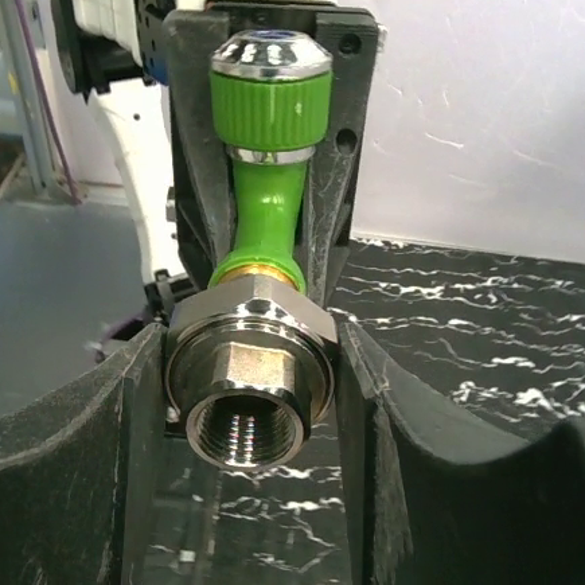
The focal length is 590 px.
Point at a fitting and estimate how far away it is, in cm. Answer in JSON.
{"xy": [252, 336], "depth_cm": 12.3}
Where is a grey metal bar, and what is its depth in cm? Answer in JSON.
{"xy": [15, 46], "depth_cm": 70.7}
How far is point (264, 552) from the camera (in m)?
0.528
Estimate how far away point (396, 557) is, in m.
0.077
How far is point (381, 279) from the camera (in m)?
0.801
